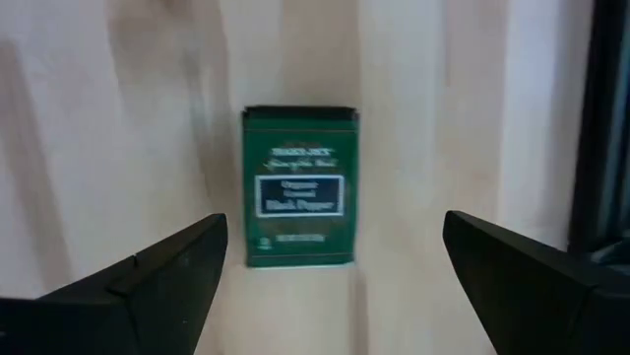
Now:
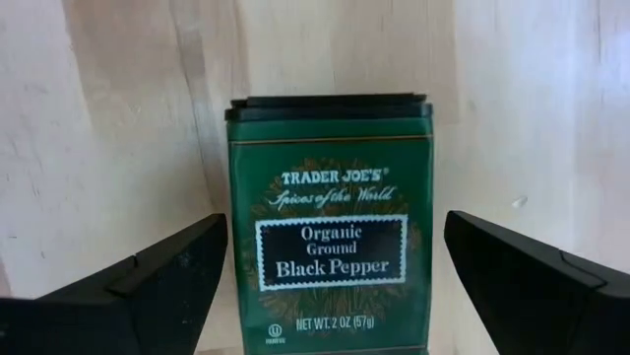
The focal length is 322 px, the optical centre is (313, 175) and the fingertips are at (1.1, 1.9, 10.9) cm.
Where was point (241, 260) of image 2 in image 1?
[247, 198]
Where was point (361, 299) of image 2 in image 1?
[316, 224]
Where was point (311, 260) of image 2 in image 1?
[287, 199]
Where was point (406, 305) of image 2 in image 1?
[341, 229]
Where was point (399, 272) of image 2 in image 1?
[337, 209]
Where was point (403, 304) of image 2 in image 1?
[340, 228]
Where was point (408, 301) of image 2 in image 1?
[342, 226]
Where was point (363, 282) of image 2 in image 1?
[317, 214]
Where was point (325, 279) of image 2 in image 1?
[295, 212]
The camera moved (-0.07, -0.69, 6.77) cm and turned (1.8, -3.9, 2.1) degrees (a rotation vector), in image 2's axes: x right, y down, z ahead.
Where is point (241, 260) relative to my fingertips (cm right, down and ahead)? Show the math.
In image 1: (247, 198)
Lens distortion: small
With the camera's turn undone = (247, 198) rotated by (-1.8, 3.9, -2.1) degrees = (270, 210)
Disparity in y = 210 - 260 = -50 px
Pixels from centre = 210 - 175 = 35 px
Depth = (focal length × move down - pixels from centre × move ahead) / disparity = (322 × (-0.69) - 35 × 6.77) / (-50) = (-222.18 - 236.95) / (-50) = -459.13 / (-50) = 9.2 cm
Right of the camera = (x - centre x) × depth / focal length = (241 - 313) × 9.2 / 322 = -2.1 cm
Down from the camera = (y - centre y) × depth / focal length = (260 - 175) × 9.2 / 322 = 2.4 cm
From the fingertips = (right, down, depth) - fingertips = (-2.1, 2.4, 9.2) - (1.1, 1.9, 10.9) = (-3.2, 0.5, -1.7) cm
Is that point where the fingertips would close? maybe
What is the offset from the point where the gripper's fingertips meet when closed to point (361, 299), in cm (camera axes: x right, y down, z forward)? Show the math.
In image 1: (316, 224)
Lens distortion: small
With the camera's turn undone = (316, 224) rotated by (-1.8, 3.9, -2.1) degrees = (340, 234)
Disparity in y = 234 - 299 = -65 px
Pixels from centre = 234 - 175 = 59 px
Depth = (focal length × move down - pixels from centre × move ahead) / disparity = (322 × (-0.69) - 59 × 6.77) / (-65) = (-222.18 - 399.43) / (-65) = -621.61 / (-65) = 9.6 cm
Right of the camera = (x - centre x) × depth / focal length = (361 - 313) × 9.6 / 322 = 1.4 cm
Down from the camera = (y - centre y) × depth / focal length = (299 - 175) × 9.6 / 322 = 3.7 cm
From the fingertips = (right, down, depth) - fingertips = (1.4, 3.7, 9.6) - (1.1, 1.9, 10.9) = (0.3, 1.8, -1.3) cm
Is that point where the fingertips would close? maybe
